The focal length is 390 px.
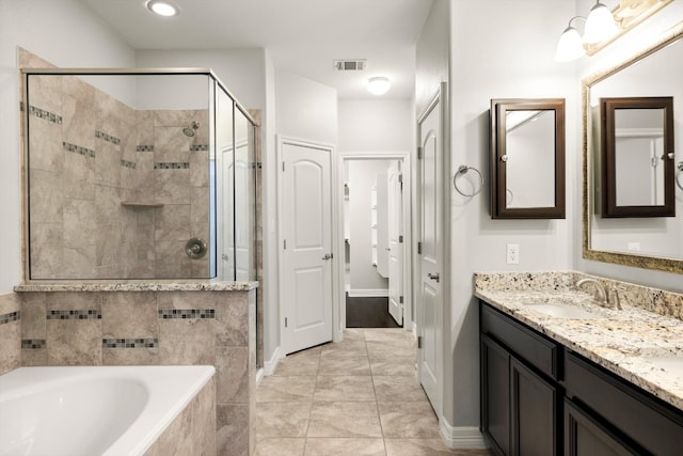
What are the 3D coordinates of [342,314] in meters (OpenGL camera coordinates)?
(0.01, -0.98, -4.40)

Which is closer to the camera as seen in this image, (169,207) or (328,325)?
(169,207)

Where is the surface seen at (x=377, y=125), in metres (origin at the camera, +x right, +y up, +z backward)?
(0.43, 1.24, -4.68)

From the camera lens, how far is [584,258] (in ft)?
6.88

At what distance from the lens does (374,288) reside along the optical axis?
22.9 ft

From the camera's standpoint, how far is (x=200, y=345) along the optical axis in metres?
1.94

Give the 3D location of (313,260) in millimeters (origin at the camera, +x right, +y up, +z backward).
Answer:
(-290, -329, -3969)

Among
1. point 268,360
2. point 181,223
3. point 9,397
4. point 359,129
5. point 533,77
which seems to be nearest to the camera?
point 9,397

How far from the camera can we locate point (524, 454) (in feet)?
5.33

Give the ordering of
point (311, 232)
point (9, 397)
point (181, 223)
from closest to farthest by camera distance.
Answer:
1. point (9, 397)
2. point (181, 223)
3. point (311, 232)

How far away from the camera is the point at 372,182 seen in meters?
7.22

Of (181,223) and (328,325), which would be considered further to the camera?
(328,325)

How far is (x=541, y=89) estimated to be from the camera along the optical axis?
217cm

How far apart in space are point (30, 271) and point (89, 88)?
1177 mm

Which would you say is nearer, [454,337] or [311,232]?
[454,337]

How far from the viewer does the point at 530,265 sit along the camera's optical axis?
7.20ft

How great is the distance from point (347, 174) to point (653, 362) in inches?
253

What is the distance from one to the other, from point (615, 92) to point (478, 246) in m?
0.98

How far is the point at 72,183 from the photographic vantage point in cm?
231

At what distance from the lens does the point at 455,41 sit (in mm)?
2168

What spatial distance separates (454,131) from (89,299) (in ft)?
6.92

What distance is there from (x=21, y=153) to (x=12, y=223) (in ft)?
1.18

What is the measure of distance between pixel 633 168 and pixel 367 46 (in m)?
2.30
